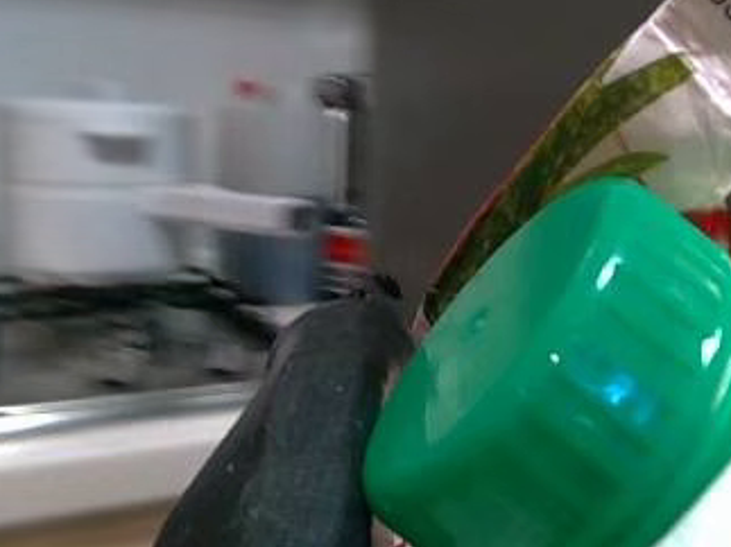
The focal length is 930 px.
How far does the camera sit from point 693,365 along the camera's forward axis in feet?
0.202

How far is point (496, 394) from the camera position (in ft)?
0.206

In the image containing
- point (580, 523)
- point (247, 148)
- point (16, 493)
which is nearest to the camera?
point (580, 523)

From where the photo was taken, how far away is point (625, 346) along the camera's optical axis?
0.062 meters

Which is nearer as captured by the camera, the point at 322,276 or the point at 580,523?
the point at 580,523

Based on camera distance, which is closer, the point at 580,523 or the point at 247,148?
the point at 580,523

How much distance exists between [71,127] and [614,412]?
0.848 metres

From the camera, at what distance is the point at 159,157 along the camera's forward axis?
34.26 inches

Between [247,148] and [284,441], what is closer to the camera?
[284,441]

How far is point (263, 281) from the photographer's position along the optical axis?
0.994 metres

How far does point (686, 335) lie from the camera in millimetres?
62

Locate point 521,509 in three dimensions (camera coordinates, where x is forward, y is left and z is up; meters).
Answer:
(0.063, -0.011, -0.016)

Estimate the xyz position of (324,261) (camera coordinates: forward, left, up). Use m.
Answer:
(0.974, 0.041, 0.013)

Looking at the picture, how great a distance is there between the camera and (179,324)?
0.822m

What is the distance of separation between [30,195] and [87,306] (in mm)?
115

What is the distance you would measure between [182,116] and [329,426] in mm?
847

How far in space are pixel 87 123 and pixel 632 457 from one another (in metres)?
0.843

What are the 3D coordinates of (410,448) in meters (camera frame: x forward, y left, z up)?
(0.065, -0.003, -0.012)

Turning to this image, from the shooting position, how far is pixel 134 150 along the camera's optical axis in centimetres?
85.9

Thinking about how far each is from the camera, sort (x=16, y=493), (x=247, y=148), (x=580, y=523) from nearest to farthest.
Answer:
(x=580, y=523) → (x=16, y=493) → (x=247, y=148)

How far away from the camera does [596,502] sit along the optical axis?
0.063 meters

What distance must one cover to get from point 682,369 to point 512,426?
0.040 ft
